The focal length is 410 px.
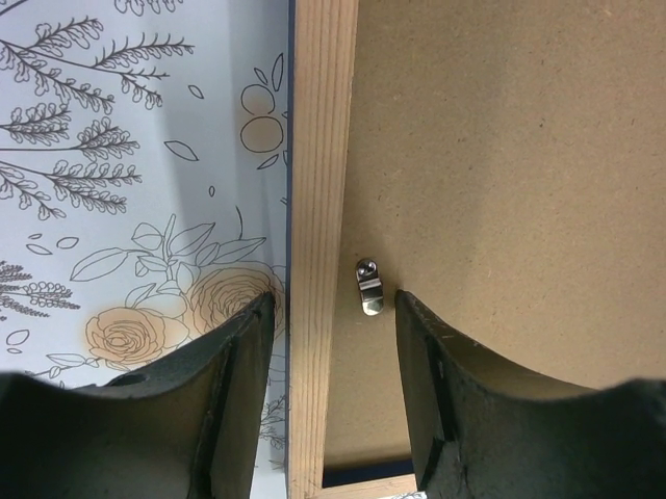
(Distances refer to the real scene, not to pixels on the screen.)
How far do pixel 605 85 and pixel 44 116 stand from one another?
0.170m

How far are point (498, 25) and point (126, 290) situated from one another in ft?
0.474

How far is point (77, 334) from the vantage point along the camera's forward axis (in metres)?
0.142

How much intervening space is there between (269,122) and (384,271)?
0.065 m

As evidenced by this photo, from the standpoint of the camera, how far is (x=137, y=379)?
0.073 m

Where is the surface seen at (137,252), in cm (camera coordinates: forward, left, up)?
(13.3, 6.6, 0.0)

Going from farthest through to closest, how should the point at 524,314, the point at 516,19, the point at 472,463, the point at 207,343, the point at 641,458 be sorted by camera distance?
the point at 524,314 > the point at 516,19 > the point at 207,343 > the point at 472,463 > the point at 641,458

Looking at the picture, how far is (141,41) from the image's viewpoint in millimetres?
106

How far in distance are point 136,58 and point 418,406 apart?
0.119 meters

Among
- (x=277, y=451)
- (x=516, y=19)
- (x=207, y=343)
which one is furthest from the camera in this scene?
(x=277, y=451)

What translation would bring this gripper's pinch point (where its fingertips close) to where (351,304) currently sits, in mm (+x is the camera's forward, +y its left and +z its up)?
(3, -6, 0)

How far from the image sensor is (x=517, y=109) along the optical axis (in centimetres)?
13.0

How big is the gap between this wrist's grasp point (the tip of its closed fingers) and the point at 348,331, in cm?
1.5

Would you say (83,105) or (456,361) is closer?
(456,361)

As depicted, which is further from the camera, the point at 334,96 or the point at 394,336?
the point at 394,336

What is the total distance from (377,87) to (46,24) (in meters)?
0.086

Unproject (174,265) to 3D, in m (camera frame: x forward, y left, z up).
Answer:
(0.138, 0.056, -0.005)

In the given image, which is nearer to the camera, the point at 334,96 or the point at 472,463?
the point at 472,463

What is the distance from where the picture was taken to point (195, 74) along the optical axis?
112mm

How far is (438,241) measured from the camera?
147mm

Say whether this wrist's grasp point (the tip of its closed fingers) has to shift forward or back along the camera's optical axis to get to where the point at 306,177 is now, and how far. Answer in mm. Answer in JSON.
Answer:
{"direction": "back", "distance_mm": 46}

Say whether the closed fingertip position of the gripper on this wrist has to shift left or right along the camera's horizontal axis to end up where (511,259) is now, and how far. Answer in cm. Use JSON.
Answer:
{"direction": "right", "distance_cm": 6.9}

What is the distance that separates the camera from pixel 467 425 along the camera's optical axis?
0.068 m

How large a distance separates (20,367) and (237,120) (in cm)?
11.8

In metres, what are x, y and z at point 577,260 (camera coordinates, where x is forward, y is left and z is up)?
(0.164, -0.097, -0.004)

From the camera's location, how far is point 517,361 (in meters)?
0.184

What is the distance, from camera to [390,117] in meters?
0.124
